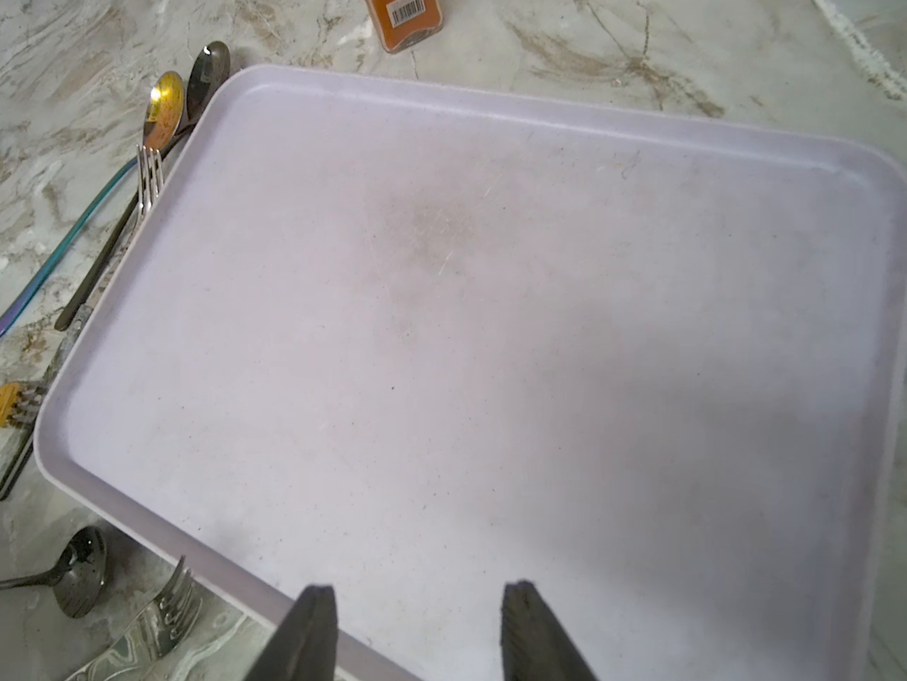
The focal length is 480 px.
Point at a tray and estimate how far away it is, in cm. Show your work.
Location: (487, 355)
Opposite edges: (63, 370), (887, 481)
Span in the image = sqrt((887 - 63)^2 + (481 - 370)^2) = 831 px
Physical span ≈ 39.0 cm
Distance from the camera = focal length * physical span / span in the image = 480 * 39.0 / 831 = 22.5 cm
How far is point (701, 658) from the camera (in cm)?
17.1
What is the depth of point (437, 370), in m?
0.231
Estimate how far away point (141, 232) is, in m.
0.297
